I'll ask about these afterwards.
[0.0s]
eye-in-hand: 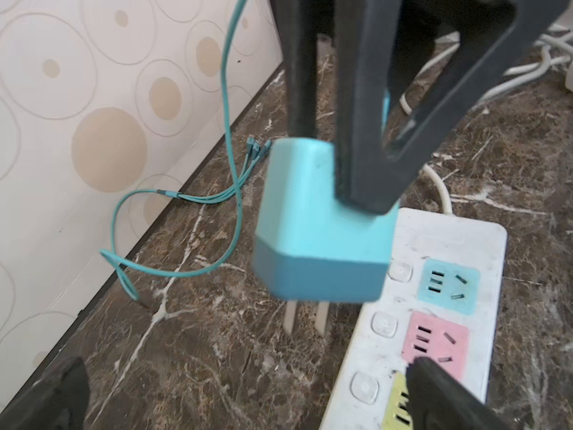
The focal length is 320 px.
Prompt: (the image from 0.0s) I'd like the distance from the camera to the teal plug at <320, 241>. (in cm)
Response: 9.4 cm

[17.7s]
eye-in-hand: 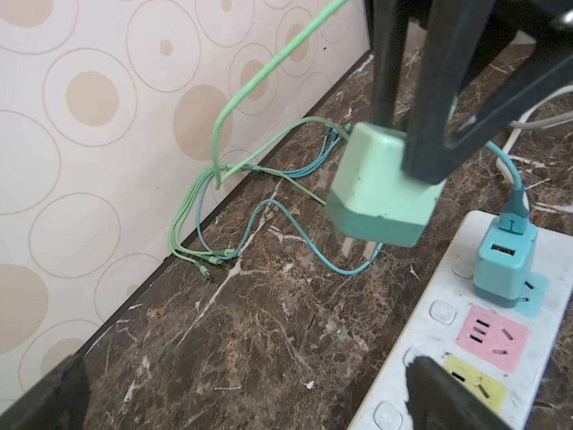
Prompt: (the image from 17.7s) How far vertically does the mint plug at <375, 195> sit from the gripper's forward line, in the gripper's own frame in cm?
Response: up by 2.5 cm

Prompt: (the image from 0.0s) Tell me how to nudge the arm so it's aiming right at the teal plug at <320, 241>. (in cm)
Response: right by 2.2 cm and up by 3.3 cm

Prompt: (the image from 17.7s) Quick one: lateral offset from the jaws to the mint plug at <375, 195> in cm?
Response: right by 5.5 cm

